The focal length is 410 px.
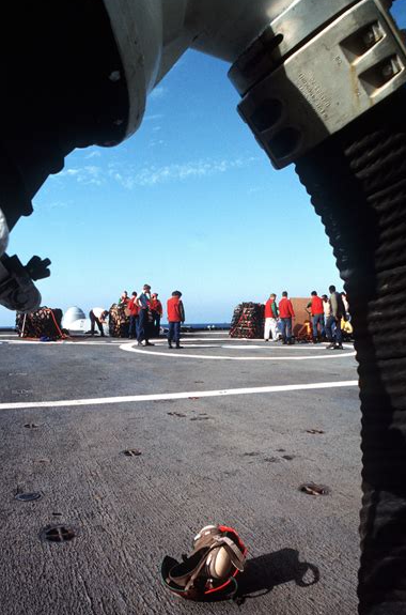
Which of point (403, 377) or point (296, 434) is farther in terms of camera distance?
point (296, 434)

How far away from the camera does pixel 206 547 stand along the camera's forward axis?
142cm

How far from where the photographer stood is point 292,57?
89cm

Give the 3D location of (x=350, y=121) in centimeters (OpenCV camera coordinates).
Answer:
(32, -40, 88)

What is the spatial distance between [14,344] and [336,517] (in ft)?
39.5

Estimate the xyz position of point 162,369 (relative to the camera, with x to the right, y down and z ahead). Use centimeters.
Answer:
(-72, 110, 722)

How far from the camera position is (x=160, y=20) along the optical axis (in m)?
0.83

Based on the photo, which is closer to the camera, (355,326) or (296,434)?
(355,326)

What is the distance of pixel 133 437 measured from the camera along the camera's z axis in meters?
3.04

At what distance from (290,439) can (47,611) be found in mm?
2177

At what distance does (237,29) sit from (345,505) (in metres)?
2.04

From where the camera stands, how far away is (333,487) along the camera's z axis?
225 centimetres

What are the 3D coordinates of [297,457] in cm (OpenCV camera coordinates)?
(61, 97, 269)

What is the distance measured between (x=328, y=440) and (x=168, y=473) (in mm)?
1368

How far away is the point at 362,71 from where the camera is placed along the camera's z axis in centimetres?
86

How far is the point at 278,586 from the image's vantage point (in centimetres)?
141

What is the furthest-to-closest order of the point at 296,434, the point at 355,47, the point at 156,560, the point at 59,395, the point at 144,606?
the point at 59,395 > the point at 296,434 > the point at 156,560 > the point at 144,606 > the point at 355,47

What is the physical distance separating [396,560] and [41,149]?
3.85 ft

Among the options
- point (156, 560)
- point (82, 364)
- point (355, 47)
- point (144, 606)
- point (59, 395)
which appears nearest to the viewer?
point (355, 47)

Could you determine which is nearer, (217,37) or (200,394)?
(217,37)

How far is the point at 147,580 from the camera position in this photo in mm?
1410

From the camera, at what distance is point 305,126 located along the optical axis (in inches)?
36.5

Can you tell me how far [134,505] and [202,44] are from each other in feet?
6.22
